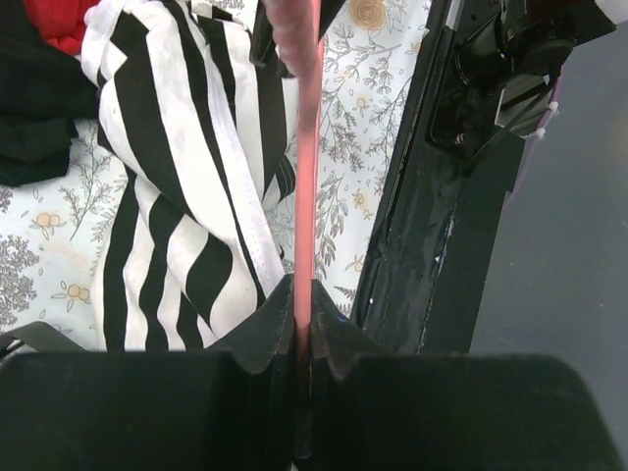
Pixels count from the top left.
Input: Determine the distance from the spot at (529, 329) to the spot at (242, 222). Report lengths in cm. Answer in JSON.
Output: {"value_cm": 37.2}
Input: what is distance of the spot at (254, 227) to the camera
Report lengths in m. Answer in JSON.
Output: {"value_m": 0.168}
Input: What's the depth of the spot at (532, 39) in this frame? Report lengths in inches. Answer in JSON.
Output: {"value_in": 11.9}
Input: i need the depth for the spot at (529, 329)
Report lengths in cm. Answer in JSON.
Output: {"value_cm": 40.8}
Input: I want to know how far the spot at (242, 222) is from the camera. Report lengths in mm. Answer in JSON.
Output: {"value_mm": 169}
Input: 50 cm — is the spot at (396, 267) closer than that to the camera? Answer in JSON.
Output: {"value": true}
